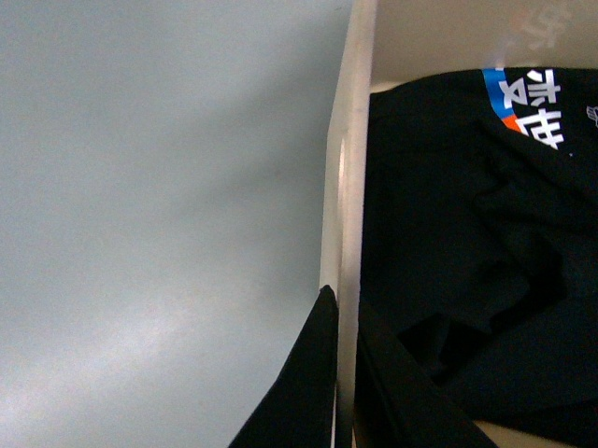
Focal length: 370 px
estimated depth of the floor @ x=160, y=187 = 27 centimetres
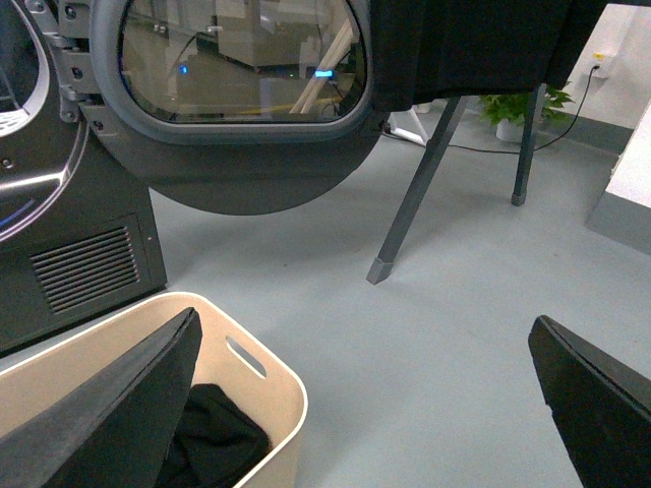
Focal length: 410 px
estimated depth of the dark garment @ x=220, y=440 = 51 centimetres
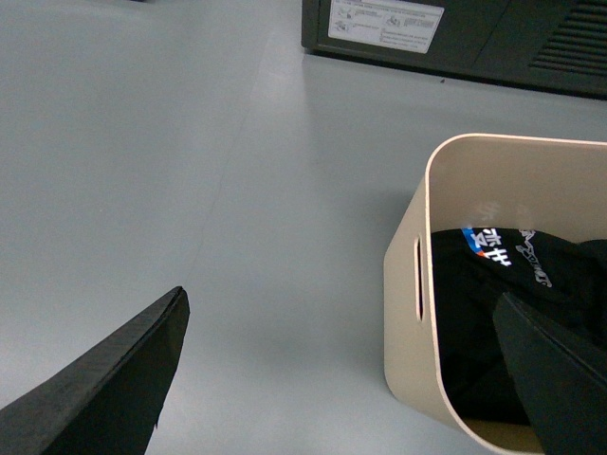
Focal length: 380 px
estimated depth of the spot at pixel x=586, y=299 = 48 centimetres
